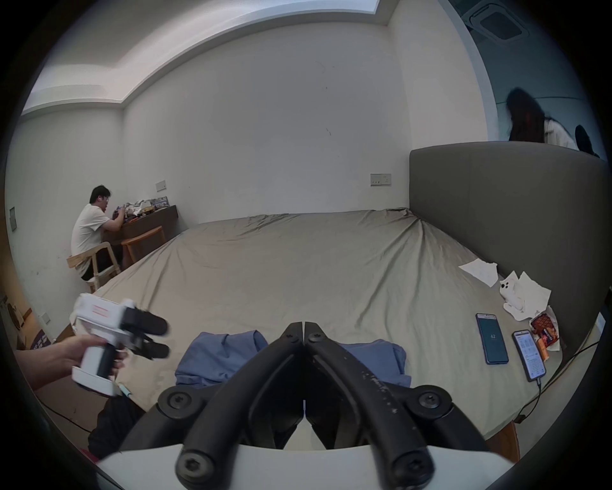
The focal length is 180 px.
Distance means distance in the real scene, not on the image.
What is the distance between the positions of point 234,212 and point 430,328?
1623 millimetres

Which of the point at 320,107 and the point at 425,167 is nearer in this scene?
the point at 425,167

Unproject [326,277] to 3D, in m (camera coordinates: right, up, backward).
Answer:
(0.069, -0.109, -0.604)

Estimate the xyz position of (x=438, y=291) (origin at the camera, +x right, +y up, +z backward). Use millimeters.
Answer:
(402, -141, -444)

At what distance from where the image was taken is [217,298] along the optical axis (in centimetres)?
53.6

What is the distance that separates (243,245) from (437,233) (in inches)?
43.02

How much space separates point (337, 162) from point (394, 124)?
58.7 centimetres

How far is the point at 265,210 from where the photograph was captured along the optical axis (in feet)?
4.98

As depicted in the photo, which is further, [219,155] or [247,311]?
[219,155]

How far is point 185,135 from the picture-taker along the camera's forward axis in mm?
1272

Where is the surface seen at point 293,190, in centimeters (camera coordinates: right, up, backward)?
(-10.4, 44.9, -142.5)

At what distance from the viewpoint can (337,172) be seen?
1.34 m

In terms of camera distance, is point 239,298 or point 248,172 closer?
point 239,298

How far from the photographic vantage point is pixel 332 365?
64 millimetres

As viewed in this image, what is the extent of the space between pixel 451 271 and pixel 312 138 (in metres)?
1.27

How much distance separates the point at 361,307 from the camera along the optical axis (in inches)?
17.82

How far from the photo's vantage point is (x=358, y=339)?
35.9cm

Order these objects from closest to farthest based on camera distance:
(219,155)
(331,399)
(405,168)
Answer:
1. (331,399)
2. (405,168)
3. (219,155)

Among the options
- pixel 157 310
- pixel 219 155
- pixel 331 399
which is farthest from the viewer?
pixel 219 155

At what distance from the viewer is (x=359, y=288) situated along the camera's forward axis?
0.53m

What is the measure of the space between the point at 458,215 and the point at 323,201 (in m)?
1.00

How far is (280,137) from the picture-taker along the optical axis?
4.146 ft

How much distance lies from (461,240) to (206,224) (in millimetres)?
1922
